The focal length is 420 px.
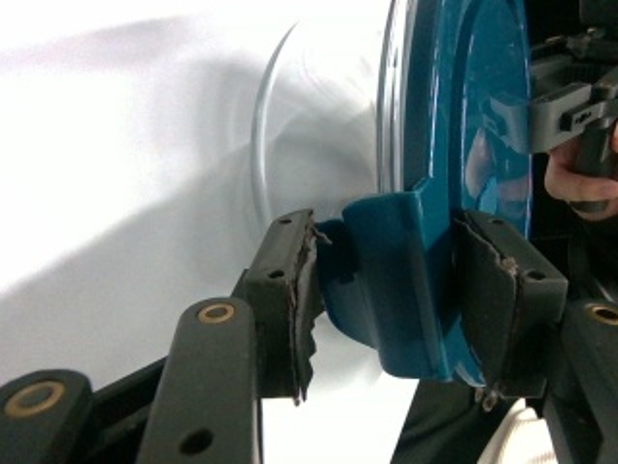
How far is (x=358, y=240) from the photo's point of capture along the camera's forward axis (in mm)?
95

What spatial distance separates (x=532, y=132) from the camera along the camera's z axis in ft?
0.591

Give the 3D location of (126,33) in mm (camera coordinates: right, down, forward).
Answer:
(-65, -71, 155)

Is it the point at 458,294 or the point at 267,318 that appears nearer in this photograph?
the point at 267,318

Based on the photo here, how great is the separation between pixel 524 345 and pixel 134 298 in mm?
106

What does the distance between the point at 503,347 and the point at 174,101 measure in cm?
13.9

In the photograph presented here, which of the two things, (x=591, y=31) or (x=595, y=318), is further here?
(x=591, y=31)

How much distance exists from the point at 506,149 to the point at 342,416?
0.130 metres

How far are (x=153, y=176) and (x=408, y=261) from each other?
0.094 meters

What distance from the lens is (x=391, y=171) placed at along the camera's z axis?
9.8 centimetres

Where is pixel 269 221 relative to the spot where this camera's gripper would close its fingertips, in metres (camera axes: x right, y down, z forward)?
(-0.036, -0.012, 0.059)

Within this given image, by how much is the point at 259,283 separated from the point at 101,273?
7.1cm

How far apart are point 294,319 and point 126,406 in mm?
29

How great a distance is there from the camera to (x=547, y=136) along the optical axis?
0.182 metres

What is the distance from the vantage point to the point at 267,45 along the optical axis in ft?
0.678

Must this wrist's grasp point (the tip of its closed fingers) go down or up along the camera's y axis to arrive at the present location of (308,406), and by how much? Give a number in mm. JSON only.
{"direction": "down", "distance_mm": 57}

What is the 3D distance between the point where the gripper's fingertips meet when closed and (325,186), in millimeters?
89

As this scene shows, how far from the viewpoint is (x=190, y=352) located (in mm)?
60

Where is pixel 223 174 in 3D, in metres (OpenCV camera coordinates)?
(-0.032, -0.022, 0.164)

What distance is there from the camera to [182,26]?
0.174 meters

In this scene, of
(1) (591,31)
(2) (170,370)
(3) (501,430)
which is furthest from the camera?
(3) (501,430)

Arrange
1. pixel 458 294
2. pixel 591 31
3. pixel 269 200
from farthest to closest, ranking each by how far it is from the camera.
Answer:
pixel 591 31
pixel 269 200
pixel 458 294

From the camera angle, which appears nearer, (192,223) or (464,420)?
(192,223)

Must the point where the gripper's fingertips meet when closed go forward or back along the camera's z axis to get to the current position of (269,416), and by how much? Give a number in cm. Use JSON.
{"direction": "forward", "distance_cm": 3.1}

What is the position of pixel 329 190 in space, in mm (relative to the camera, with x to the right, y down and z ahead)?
(10, -19, 196)

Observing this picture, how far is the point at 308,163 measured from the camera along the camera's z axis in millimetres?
195

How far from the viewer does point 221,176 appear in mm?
163
